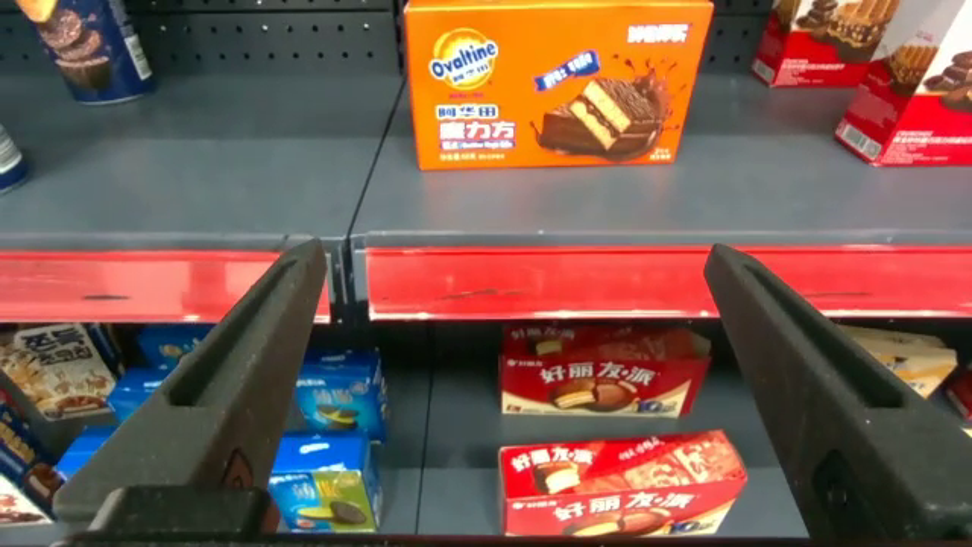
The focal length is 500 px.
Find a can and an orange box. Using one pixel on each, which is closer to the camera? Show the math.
Can: at (85, 31), depth: about 40.7 cm
Orange box: at (552, 81), depth: about 31.5 cm
Comparison: 31.5 < 40.7
Answer: orange box
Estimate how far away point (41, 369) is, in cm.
60.9
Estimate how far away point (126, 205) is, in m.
0.306
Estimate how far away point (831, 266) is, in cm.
28.5
